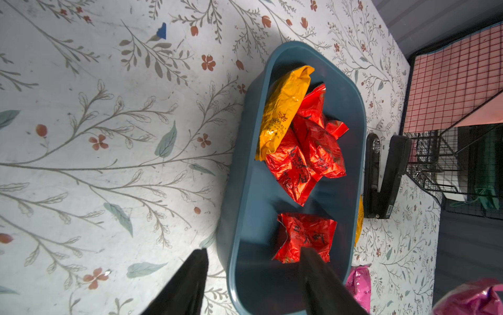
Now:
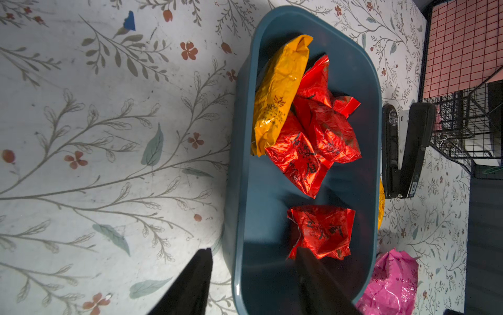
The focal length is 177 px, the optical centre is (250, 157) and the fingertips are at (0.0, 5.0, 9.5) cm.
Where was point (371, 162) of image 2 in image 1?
[354, 181]
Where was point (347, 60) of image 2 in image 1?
[340, 91]
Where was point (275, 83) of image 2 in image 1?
[281, 101]
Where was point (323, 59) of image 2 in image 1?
[321, 87]
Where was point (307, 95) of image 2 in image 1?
[304, 115]
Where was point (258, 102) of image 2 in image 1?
[264, 115]
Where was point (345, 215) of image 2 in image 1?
[328, 225]
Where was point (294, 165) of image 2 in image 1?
[287, 175]
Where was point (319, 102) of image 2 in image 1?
[314, 122]
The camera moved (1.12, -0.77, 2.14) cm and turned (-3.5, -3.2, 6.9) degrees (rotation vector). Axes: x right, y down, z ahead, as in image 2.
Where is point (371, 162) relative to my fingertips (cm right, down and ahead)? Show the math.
Match in image 1: (354, 181)
Lens distortion: small
With the camera's turn undone = (354, 181) rotated by (3.5, 3.2, -6.9) degrees = (369, 157)
Parallax in y = 157 - 162 = -5 px, too small to triangulate
Depth by eye ≈ 19.3 cm
Right of the camera = (x - centre x) * depth / focal length = (371 - 250) * 19.3 / 177 = 13.2 cm
Down from the camera = (y - centre y) * depth / focal length = (162 - 157) * 19.3 / 177 = 0.5 cm
Offset = (right, down, depth) - fingertips = (13.2, 0.5, 19.3) - (0.0, 5.0, 9.5) = (13.2, -4.5, 9.8) cm
Is that point where the fingertips would close? no
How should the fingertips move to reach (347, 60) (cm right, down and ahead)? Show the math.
Match in image 1: (340, 91)
Lens distortion: small
With the camera's turn undone = (340, 91) rotated by (3.5, 3.2, -6.9) degrees = (346, 64)
Parallax in y = 64 - 60 = 4 px, too small to triangulate
Depth by eye ≈ 18.9 cm
Right of the camera ≈ 10.4 cm
Down from the camera ≈ -9.7 cm
Offset = (right, down, depth) - fingertips = (10.4, -9.7, 18.9) - (0.0, 5.0, 9.5) = (10.4, -14.7, 9.4) cm
Is that point where the fingertips would close? no
